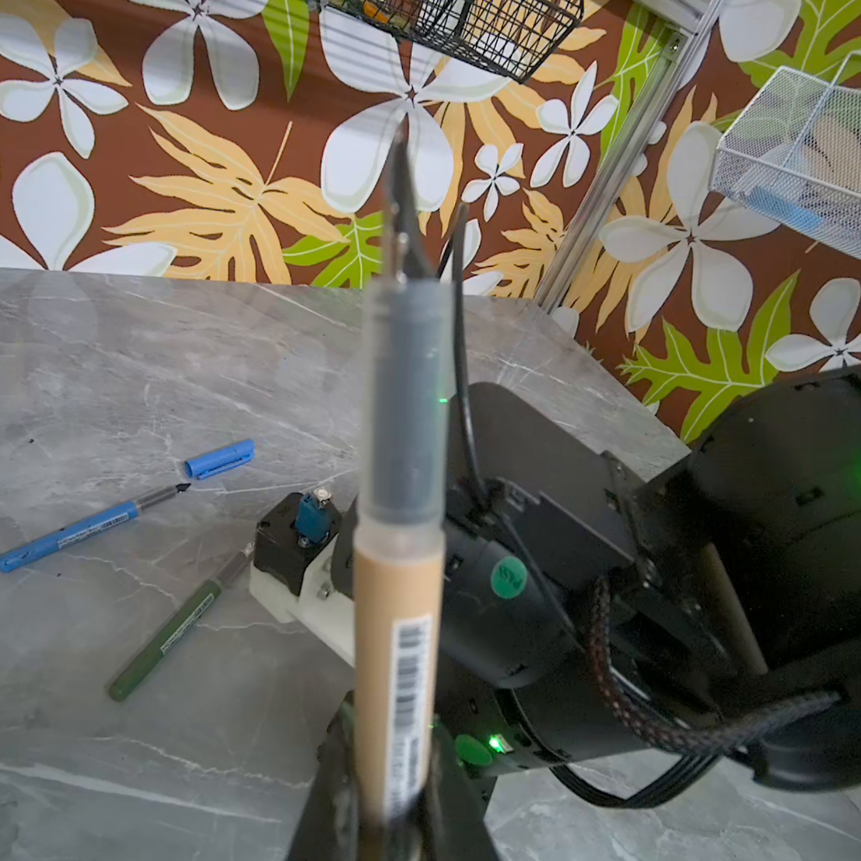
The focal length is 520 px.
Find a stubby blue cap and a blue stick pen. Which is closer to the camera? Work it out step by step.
Stubby blue cap: at (236, 455), depth ≈ 41.6 cm
Blue stick pen: at (127, 510), depth ≈ 34.9 cm
Comparison: 34.9 < 41.6
Answer: blue stick pen
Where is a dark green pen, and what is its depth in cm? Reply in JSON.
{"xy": [215, 585], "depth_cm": 33.1}
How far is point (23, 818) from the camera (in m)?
0.24
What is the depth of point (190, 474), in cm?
39.2
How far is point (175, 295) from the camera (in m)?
0.55
